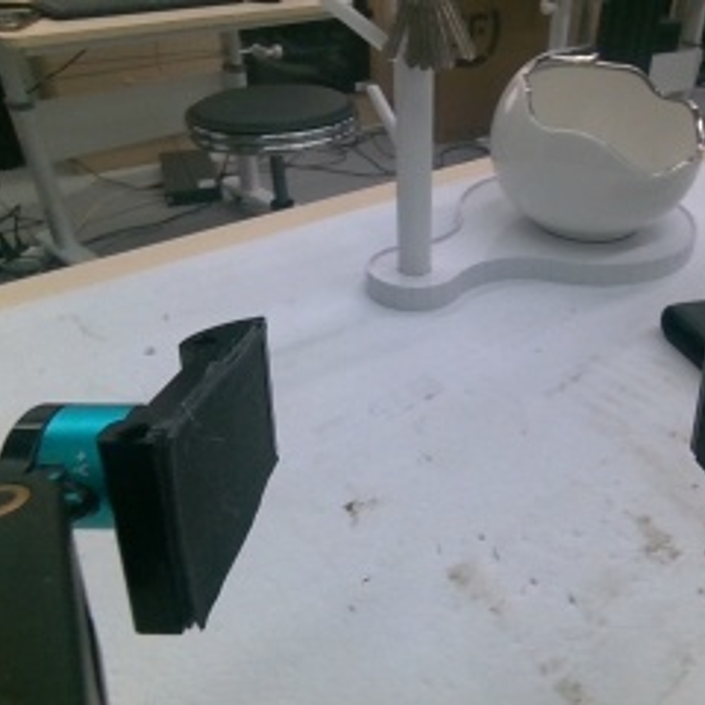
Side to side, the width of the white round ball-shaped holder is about 12.4 cm.
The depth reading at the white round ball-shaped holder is 37.7 cm.
